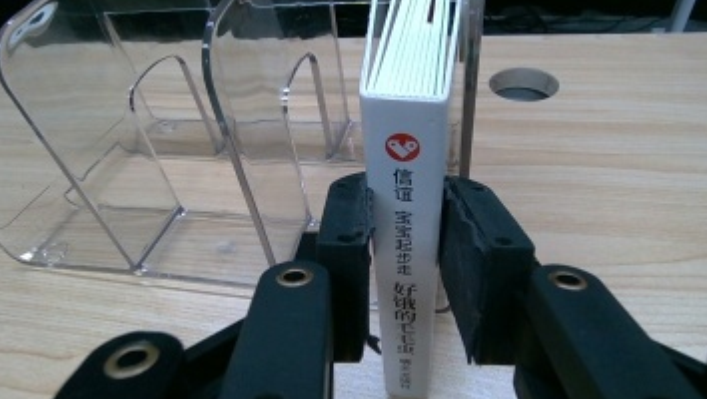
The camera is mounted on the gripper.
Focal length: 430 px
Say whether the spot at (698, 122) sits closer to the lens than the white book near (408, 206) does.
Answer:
no
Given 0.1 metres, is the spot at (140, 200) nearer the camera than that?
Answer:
no
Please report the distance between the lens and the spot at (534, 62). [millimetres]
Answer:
340 millimetres
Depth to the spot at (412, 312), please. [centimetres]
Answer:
12.1 centimetres
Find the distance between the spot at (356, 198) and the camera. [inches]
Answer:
3.6 inches
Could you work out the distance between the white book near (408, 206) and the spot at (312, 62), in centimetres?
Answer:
15.5 centimetres
